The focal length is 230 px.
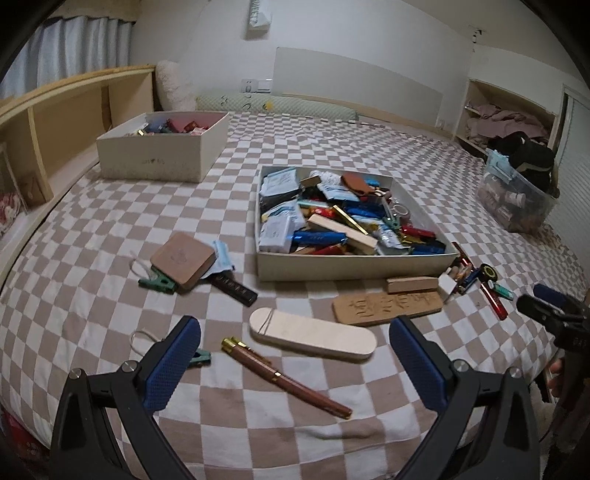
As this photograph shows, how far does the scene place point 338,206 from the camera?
0.346 m

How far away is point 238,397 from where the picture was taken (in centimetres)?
16.5

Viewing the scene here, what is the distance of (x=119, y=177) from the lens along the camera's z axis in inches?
16.68

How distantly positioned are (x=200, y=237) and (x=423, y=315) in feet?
1.114

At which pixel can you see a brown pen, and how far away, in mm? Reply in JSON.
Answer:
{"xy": [284, 380], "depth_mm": 179}

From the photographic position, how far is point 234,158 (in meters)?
0.576

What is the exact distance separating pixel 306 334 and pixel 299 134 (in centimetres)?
76.9

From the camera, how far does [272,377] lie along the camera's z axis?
181mm

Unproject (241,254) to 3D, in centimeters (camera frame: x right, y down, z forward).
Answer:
(-7.2, 0.2, 31.3)

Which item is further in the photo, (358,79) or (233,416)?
(358,79)

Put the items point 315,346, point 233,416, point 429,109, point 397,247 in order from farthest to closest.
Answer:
point 429,109 → point 397,247 → point 315,346 → point 233,416

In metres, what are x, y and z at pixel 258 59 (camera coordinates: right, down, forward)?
(-0.191, -1.068, 0.900)

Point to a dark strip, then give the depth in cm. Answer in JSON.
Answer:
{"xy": [233, 290], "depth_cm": 25.3}

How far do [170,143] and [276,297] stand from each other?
0.391 metres

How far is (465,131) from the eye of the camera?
1196 millimetres

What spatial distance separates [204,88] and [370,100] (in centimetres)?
100.2

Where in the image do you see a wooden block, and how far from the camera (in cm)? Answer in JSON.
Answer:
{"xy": [411, 284], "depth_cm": 27.8}

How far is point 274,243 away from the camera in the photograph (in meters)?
0.275

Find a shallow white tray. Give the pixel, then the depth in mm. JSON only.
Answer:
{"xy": [353, 265], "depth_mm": 276}

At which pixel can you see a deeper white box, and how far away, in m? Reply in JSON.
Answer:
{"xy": [162, 149], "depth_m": 0.394}

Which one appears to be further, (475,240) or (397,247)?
(475,240)

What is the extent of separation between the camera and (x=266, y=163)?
56.9 cm

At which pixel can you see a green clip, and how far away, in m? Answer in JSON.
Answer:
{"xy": [159, 284], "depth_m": 0.233}
